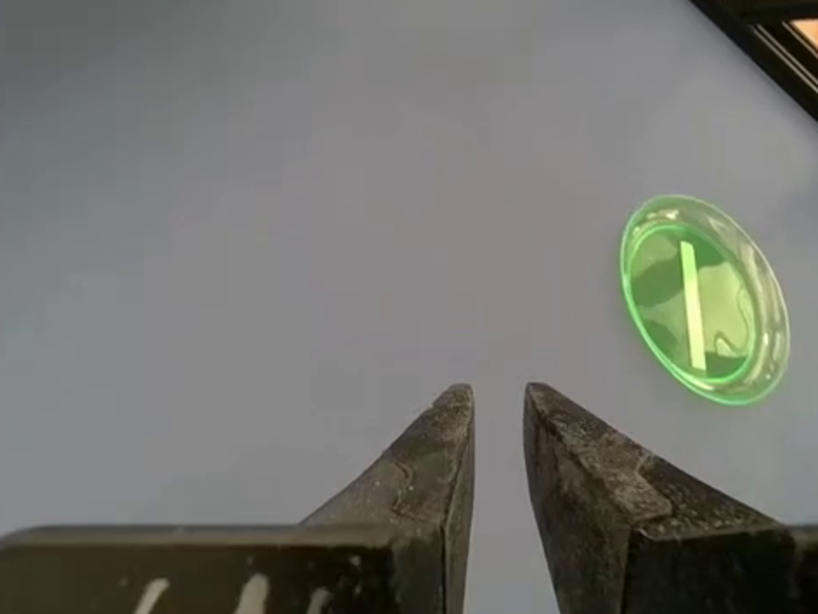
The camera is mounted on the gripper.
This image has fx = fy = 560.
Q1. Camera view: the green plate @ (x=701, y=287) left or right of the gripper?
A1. right

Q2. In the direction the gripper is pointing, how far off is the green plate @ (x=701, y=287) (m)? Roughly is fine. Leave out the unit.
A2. 0.29

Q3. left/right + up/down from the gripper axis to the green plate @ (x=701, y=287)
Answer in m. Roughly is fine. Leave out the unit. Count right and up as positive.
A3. [0.17, -0.06]

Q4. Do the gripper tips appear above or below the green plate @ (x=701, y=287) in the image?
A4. below

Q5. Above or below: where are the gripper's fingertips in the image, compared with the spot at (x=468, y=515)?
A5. above

